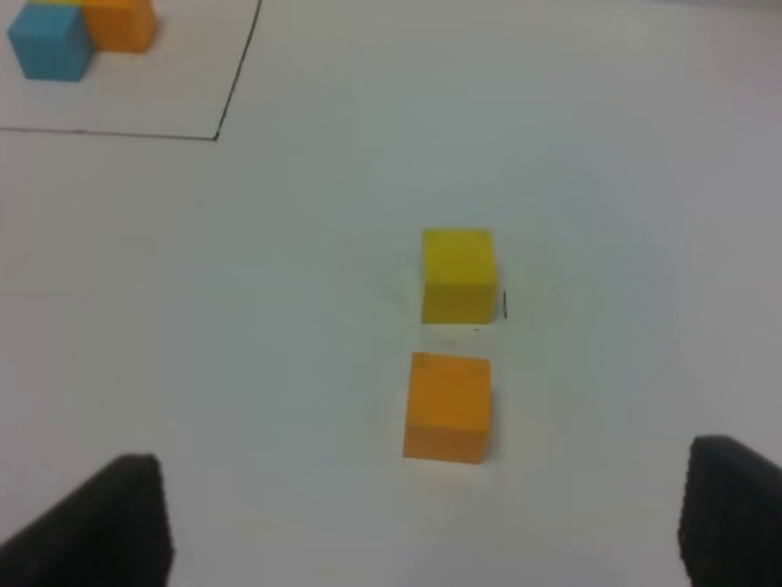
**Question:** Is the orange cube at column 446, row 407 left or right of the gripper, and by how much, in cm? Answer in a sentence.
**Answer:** The lateral offset of the orange cube at column 446, row 407 from the gripper fingertips is 2.4 centimetres right.

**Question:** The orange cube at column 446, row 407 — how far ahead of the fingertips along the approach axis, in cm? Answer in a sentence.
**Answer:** The forward distance from the fingertips along the approach axis to the orange cube at column 446, row 407 is 20.9 centimetres.

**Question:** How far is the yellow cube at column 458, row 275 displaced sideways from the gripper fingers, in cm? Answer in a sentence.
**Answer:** To line the gripper up with the yellow cube at column 458, row 275, it needs to move 3.5 centimetres right.

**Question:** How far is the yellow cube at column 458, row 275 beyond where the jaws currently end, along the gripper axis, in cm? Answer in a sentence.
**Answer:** The forward offset of the yellow cube at column 458, row 275 from the gripper's fingertips along the gripper's axis is 27.8 centimetres.

